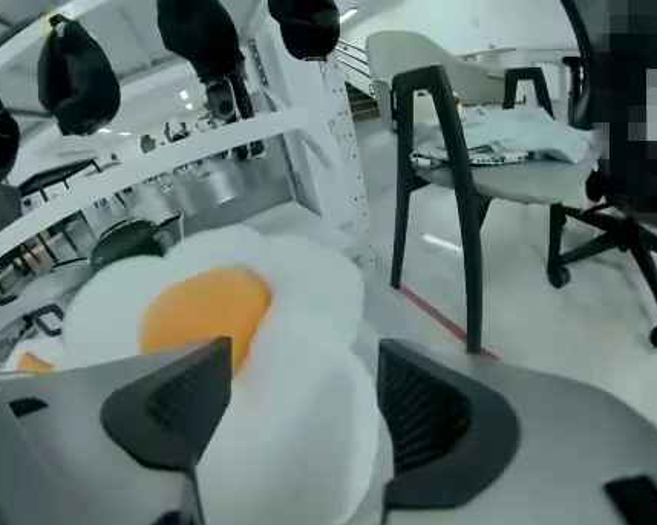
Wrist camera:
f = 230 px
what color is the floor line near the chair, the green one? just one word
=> red
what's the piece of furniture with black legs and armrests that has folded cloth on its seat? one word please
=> chair
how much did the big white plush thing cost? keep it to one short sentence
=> i can't tell its price from the photo.
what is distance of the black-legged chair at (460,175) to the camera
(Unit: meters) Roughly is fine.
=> 0.33 m.
